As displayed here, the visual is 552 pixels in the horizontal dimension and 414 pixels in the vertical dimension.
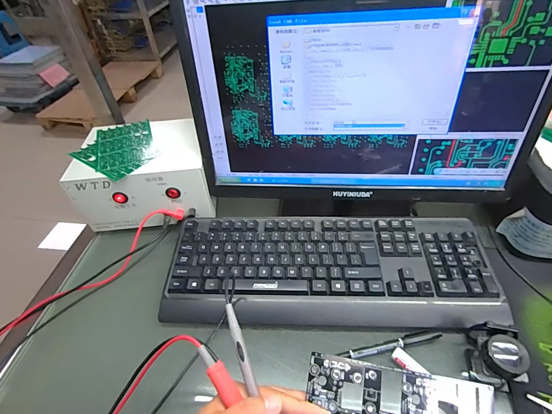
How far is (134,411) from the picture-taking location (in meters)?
0.334

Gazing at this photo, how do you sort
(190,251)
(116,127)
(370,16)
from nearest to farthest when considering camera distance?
(370,16) < (190,251) < (116,127)

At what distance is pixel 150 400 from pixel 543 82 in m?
0.565

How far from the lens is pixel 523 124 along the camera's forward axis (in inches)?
15.10

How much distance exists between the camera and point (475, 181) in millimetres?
433

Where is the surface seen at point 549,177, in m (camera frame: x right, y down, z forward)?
(0.345, -0.037, 0.394)

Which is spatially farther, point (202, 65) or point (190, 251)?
point (190, 251)

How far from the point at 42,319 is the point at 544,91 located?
0.688 m

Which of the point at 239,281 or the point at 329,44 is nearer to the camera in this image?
the point at 329,44

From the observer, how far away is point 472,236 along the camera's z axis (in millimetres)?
439

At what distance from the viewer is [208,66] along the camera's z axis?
383mm

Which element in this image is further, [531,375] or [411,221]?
[411,221]

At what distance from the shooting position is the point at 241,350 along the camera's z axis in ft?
0.919

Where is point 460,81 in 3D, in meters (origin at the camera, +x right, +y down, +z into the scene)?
(0.213, -0.145, 0.362)

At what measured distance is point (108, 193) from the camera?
0.469 meters

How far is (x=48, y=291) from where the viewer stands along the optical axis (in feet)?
1.537

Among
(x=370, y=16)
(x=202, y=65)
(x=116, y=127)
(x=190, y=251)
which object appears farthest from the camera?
(x=116, y=127)

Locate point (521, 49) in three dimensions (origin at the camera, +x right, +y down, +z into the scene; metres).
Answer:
(0.264, -0.170, 0.337)

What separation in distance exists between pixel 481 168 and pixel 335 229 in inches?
8.31

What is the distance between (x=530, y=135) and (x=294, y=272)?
1.121ft

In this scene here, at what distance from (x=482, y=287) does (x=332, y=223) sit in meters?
0.203

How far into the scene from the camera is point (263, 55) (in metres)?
0.373

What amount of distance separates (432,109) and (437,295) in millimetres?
232
